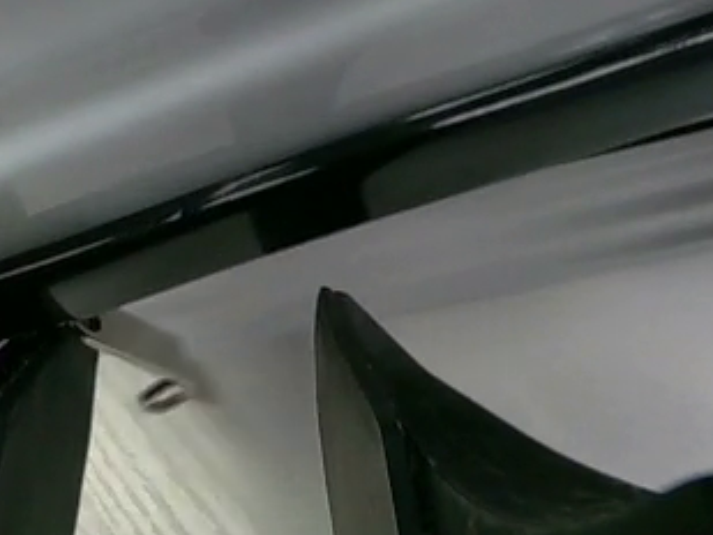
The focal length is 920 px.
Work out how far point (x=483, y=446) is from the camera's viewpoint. 90 mm.
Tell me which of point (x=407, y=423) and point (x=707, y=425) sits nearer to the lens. Point (x=407, y=423).
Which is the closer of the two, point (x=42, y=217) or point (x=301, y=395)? Point (x=42, y=217).
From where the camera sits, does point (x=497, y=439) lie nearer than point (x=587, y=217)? Yes.
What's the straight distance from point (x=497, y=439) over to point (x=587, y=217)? 136 mm.
